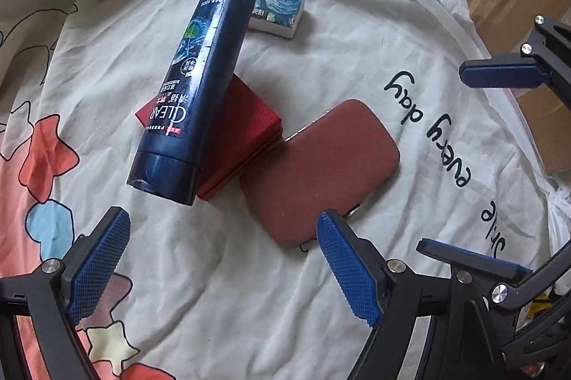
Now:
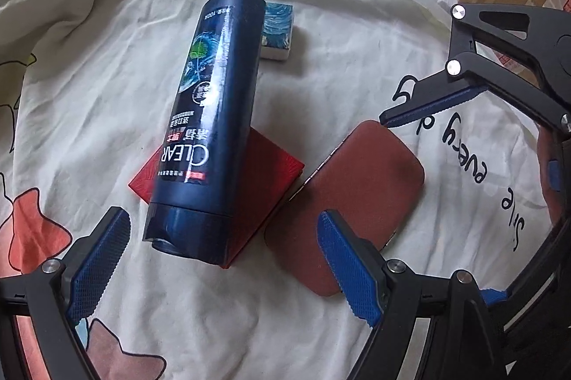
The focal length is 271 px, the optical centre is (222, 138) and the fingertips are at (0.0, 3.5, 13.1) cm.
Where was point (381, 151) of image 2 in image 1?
[360, 128]
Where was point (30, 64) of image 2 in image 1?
[71, 13]
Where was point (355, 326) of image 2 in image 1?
[309, 285]
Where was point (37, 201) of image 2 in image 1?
[56, 125]
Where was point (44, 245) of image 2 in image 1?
[53, 163]
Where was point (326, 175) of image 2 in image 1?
[304, 138]
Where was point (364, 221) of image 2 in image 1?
[334, 188]
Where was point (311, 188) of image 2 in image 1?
[287, 146]
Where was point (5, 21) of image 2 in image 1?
out of view
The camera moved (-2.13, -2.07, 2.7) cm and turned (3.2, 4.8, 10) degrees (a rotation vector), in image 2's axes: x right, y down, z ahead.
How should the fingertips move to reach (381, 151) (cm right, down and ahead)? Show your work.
Match in image 1: (360, 128)
Lens distortion: too large to triangulate
Estimated depth: about 14.6 cm
Right of the camera: about 9.8 cm
Down from the camera: about 0.8 cm
From the fingertips = (right, down, depth) - fingertips = (9.8, 0.8, 14.6) - (0.0, 3.5, 13.1) = (9.8, -2.7, 1.5) cm
Between the fingers? no
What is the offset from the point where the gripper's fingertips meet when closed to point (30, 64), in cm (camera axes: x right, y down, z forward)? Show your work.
Match in image 1: (71, 13)
Lens distortion: too large to triangulate
Estimated depth: about 19.5 cm
Right of the camera: about -17.5 cm
Down from the camera: about -6.7 cm
From the fingertips = (right, down, depth) - fingertips = (-17.5, -6.7, 19.5) - (0.0, 3.5, 13.1) = (-17.5, -10.2, 6.4) cm
Between the fingers? no
